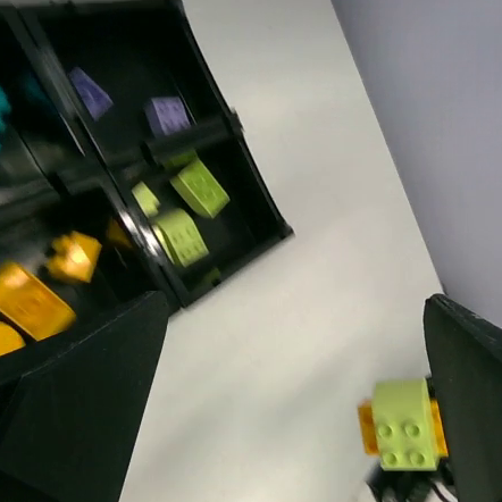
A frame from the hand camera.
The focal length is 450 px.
Q: If this photo were rotated 180 degrees, which would then sit nearer the top edge, the lime green curved brick at (401, 403) or the purple brick at (167, 116)?
A: the lime green curved brick
Q: With a dark bar growing down from the image's top, would the purple brick at (167, 116) stay uncovered longer than the lime green curved brick at (401, 403)?
A: no
Q: Someone named the side of the lime green curved brick at (401, 403) that the purple brick at (167, 116) is on and got it right. Which side did they name, right or left?
A: left
Q: Poking the lime green curved brick at (401, 403) so it moves toward the image's vertical centre line: right or left side?
A: right
Q: Someone says the lime green curved brick at (401, 403) is nearer to the camera than the purple brick at (167, 116). Are they right?
A: yes
